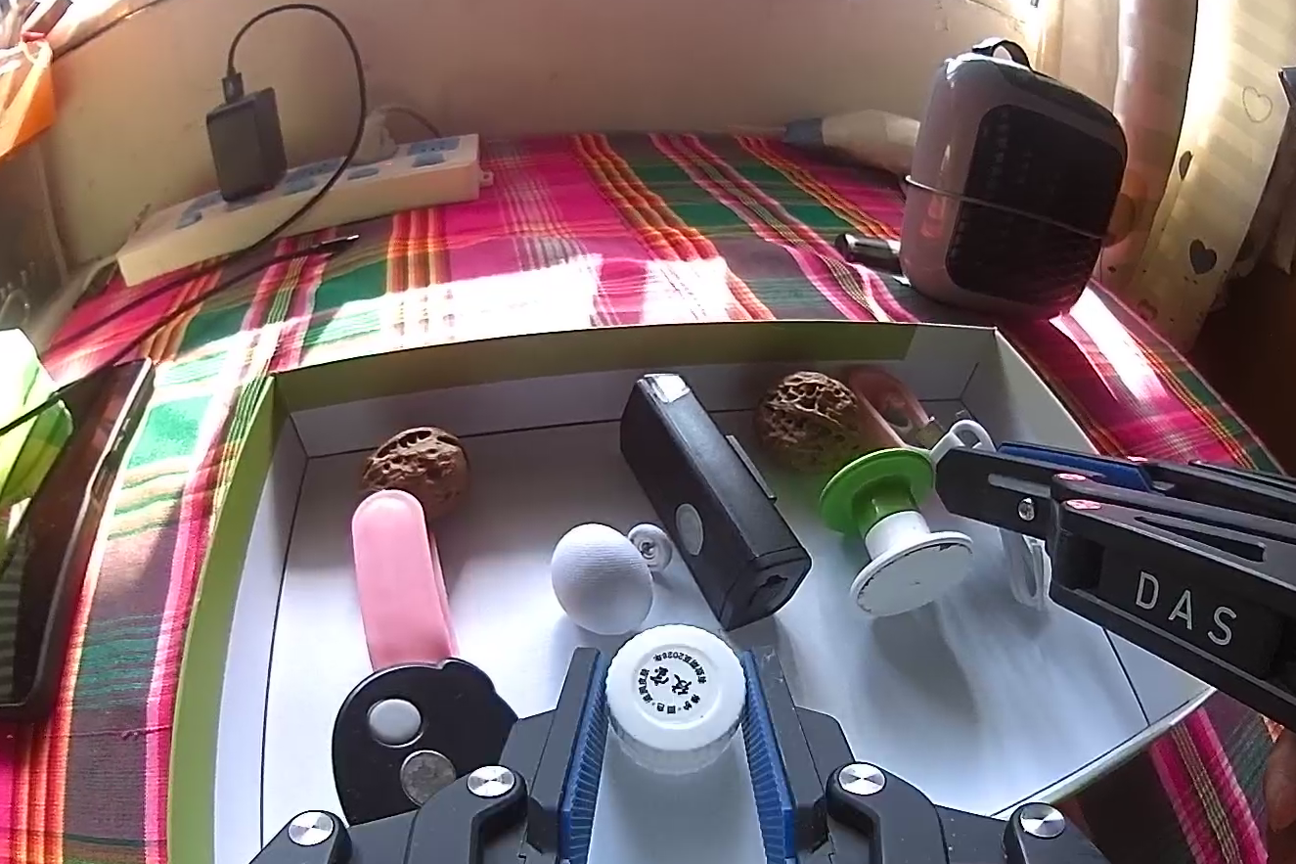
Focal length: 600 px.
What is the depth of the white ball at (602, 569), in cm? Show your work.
True span ≈ 2.4 cm
Endpoints: (602, 524), (602, 633)
Span in pixels = 633 − 524 = 109 px
Distance = focal length × true span ÷ span in pixels = 600 × 2.4 ÷ 109 = 13.2 cm
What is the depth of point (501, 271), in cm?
24.7
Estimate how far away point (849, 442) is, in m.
0.167
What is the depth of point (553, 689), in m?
0.130
